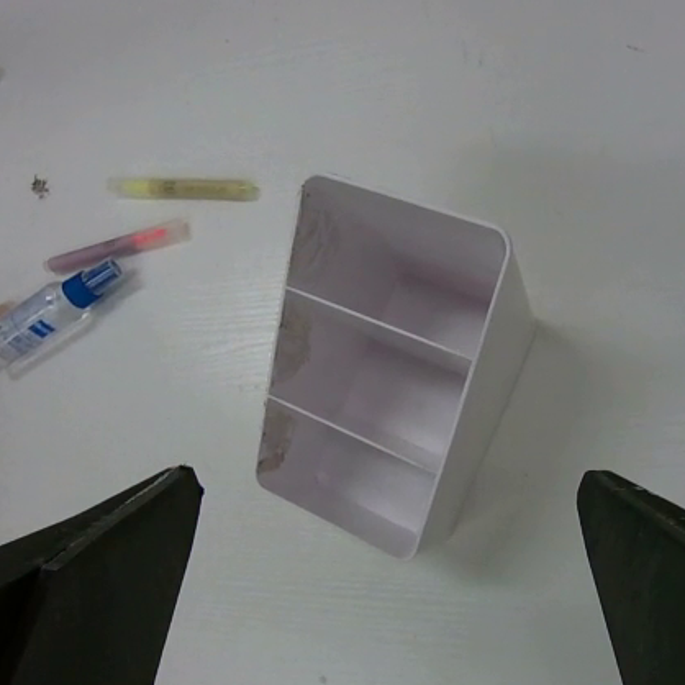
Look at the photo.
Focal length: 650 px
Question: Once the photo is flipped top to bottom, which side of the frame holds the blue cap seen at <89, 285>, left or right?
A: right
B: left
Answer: B

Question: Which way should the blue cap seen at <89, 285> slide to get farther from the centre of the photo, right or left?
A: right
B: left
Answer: B

